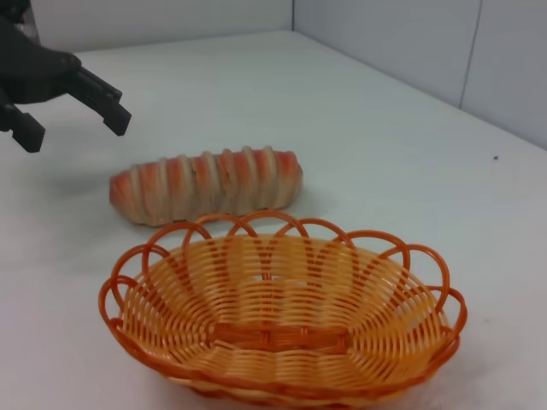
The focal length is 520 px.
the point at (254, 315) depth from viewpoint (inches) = 11.2
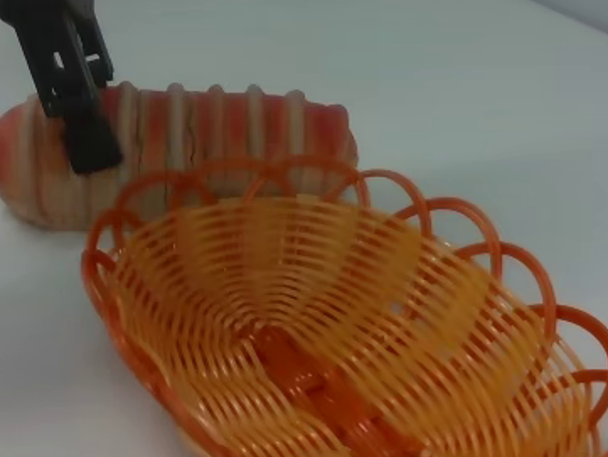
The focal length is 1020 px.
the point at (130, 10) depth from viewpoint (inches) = 24.6
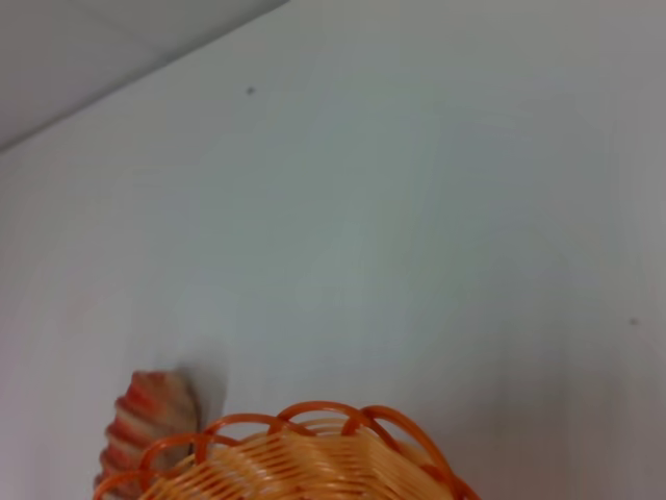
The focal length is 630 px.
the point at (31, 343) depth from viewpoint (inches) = 22.0
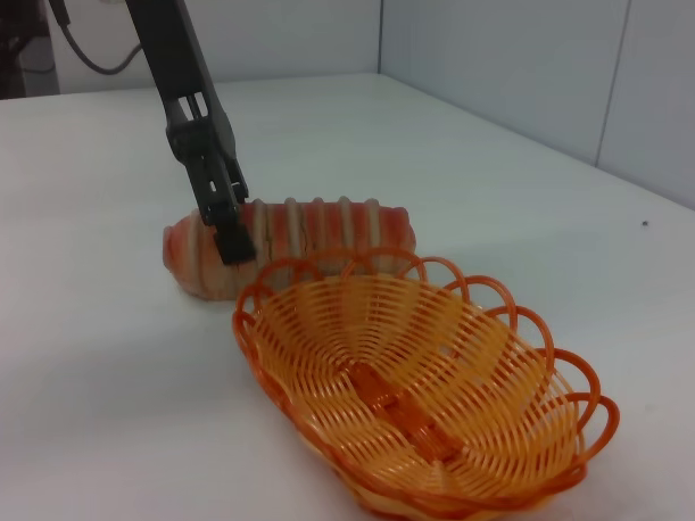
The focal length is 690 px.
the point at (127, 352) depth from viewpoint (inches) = 13.6
